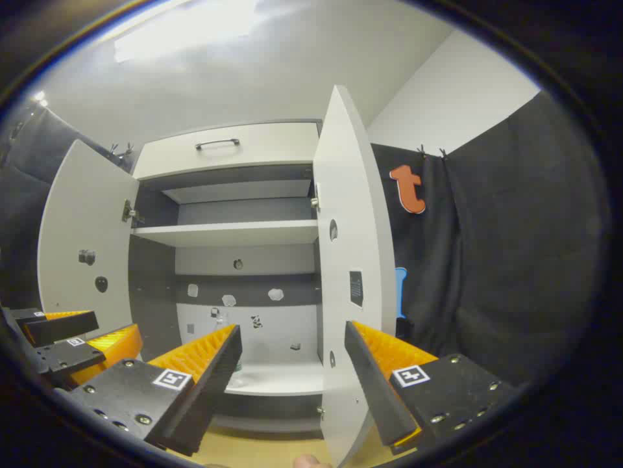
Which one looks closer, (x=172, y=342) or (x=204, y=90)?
(x=172, y=342)

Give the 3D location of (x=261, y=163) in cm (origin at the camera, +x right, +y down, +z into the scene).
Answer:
(-11.1, -18.3, 44.0)

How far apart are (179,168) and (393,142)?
1700 millimetres

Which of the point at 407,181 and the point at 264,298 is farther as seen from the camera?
the point at 407,181

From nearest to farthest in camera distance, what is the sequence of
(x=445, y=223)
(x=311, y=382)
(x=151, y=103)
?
(x=311, y=382), (x=445, y=223), (x=151, y=103)

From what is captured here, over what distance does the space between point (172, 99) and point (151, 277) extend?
1.724 metres

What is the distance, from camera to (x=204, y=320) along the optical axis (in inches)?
23.11

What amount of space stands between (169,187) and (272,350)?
680mm

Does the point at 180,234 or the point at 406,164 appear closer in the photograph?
the point at 180,234

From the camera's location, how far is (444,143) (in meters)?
1.005

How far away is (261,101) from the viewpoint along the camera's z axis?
1.429 m

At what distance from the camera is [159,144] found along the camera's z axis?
427 mm

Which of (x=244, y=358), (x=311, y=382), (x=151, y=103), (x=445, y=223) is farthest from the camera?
(x=151, y=103)

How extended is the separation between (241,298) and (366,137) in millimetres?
633

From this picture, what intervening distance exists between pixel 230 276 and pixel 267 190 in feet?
1.123

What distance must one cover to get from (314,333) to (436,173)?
3.538ft

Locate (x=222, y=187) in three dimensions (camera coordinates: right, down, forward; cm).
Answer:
(-25.9, -15.7, 55.8)

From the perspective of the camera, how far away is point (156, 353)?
372mm

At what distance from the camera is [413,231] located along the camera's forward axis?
0.865 metres

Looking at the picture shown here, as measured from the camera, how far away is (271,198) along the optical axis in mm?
708

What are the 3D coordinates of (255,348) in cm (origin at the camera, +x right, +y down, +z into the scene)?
(-18.4, 44.9, 59.8)

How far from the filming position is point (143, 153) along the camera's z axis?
0.413 metres
